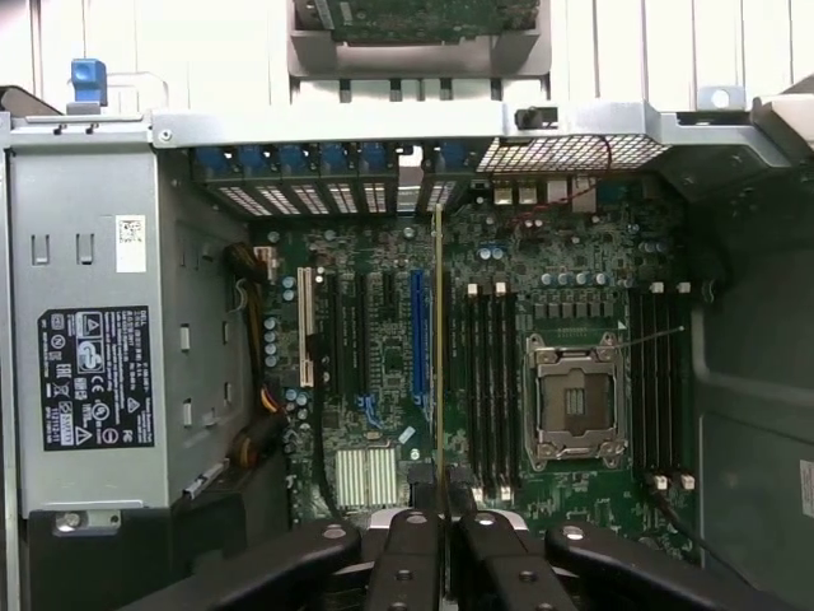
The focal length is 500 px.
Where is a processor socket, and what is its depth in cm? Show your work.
Location: (575, 385)
Endpoints: (572, 347), (576, 458)
Apparent size = √((576 - 572)² + (458 - 347)²) = 111 px
True size ≈ 8.3 cm
Depth = focal length · true size / apparent size = 500 · 8.3 / 111 = 37.4 cm
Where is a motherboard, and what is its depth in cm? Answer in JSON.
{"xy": [561, 357], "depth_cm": 37.8}
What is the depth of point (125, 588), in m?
0.23
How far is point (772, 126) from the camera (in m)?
0.24
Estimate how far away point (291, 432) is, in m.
0.38
